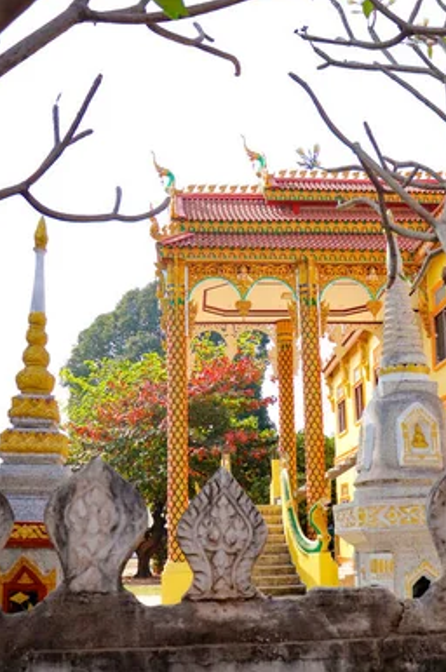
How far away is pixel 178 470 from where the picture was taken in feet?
44.1

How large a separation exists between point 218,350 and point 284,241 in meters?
12.2

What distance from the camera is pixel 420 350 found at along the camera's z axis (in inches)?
249

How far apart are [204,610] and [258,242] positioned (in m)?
12.2

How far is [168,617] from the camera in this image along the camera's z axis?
247 centimetres

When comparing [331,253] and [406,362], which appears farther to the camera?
[331,253]

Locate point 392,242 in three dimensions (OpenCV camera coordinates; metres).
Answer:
(0.61, -0.33, 3.10)

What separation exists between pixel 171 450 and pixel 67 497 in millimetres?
11093

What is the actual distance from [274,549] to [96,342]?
124ft

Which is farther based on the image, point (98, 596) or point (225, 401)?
point (225, 401)

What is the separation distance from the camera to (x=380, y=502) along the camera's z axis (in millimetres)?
5443

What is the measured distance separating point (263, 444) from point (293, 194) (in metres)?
7.84

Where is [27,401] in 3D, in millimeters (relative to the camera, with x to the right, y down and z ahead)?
(-1295, 430, 5798)

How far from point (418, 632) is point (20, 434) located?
3.63 meters

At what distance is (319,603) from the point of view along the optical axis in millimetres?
2558

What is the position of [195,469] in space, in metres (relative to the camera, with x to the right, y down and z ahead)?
(-0.63, 3.10, 20.41)

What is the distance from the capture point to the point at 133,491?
2.59m

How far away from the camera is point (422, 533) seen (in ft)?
17.6

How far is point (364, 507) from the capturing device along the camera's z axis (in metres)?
5.45

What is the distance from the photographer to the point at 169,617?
2475 millimetres

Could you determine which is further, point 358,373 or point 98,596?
point 358,373

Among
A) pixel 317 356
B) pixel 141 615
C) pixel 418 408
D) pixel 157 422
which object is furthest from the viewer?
pixel 157 422

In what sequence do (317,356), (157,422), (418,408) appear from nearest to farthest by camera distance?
(418,408)
(317,356)
(157,422)
